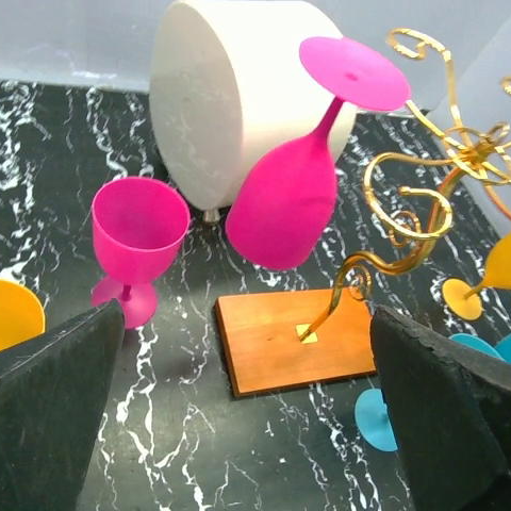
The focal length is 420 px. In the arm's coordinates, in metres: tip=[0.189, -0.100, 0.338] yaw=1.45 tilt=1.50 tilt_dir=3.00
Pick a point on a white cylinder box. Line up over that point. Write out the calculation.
White cylinder box: at (232, 95)
Going straight down, the gripper lands at: (136, 462)
Gap right in the picture ≈ 0.019 m
Gap up in the picture ≈ 0.305 m
Picture right, in the arm's axes = (cos(yaw), sin(yaw)) = (cos(1.45), sin(1.45)) = (0.121, 0.993)
Picture up, in the arm's axes = (-sin(yaw), cos(yaw)) = (-0.993, 0.121)
Move = gap right × picture right + gap up × picture up = 0.019 × (0.121, 0.993) + 0.305 × (-0.993, 0.121) = (-0.301, 0.056) m
Goal = tip + move = (0.189, -0.100) + (-0.301, 0.056) = (-0.112, -0.044) m
Length of the move = √((-0.301)² + 0.056²) = 0.306 m
Lined up to begin with (within 0.02 m)? 0.306 ≥ 0.02, so no
